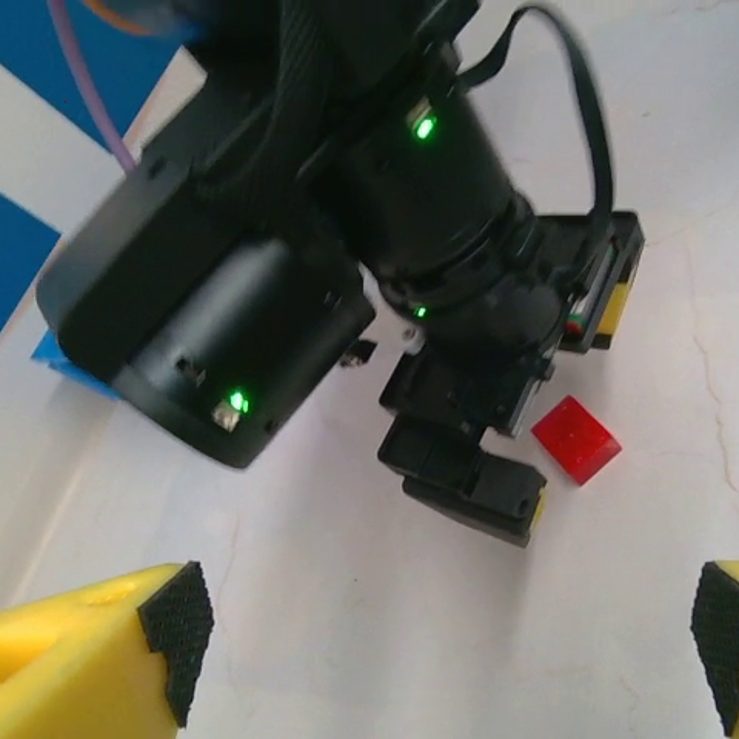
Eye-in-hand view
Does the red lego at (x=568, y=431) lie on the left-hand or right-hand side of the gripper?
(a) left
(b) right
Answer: b
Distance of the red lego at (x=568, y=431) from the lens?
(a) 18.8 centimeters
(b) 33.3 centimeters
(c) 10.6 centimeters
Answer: b
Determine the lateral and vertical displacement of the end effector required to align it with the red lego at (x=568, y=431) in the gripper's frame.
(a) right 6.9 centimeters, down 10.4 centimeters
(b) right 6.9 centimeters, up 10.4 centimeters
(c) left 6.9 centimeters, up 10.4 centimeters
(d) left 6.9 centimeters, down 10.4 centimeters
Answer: a
